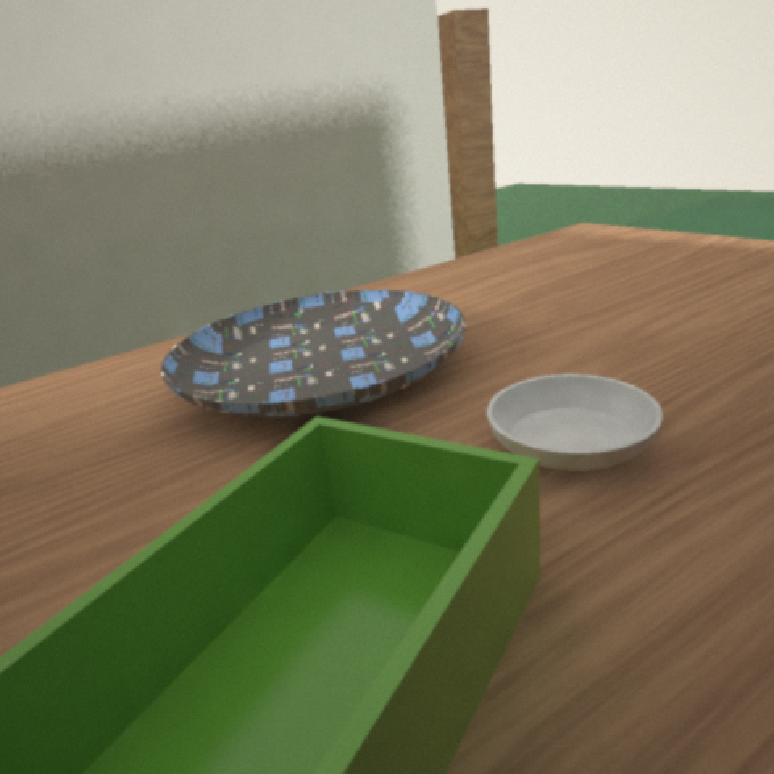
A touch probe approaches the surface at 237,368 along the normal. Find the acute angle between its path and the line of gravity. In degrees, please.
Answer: 0
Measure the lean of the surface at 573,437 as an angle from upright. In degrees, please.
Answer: 90
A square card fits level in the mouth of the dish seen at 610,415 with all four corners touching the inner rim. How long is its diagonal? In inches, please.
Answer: 3.4
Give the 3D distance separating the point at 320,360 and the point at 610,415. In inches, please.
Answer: 8.7
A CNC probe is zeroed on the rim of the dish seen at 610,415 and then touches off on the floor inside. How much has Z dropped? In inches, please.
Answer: 0.7
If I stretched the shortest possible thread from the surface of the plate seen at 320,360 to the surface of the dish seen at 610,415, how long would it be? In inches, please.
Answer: 2.0
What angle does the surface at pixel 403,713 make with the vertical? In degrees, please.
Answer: 0
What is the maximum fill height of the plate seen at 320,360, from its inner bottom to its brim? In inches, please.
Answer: 0.9
